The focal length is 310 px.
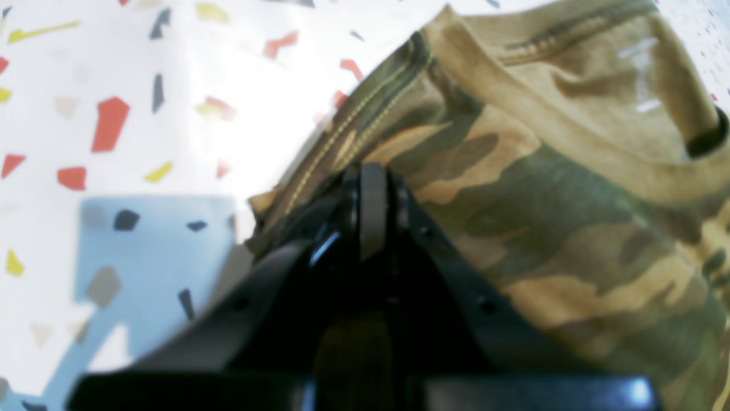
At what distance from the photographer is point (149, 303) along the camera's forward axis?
0.103m

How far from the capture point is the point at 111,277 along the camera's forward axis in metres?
0.101

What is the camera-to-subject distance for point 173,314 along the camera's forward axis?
0.104 meters

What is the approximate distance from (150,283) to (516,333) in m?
0.112

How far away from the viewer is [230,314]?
0.061 metres

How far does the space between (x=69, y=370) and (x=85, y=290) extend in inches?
0.95

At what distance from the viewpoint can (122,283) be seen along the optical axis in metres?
0.102

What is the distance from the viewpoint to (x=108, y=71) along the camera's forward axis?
0.111 metres

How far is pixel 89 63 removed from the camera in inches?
4.30

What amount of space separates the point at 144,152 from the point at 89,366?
0.233 feet

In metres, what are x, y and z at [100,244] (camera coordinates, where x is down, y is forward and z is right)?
(0.012, 0.102, -0.090)

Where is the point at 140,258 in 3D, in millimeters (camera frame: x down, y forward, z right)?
(17, 104, -78)

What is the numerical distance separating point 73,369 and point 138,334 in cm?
1.9

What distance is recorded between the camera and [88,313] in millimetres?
98
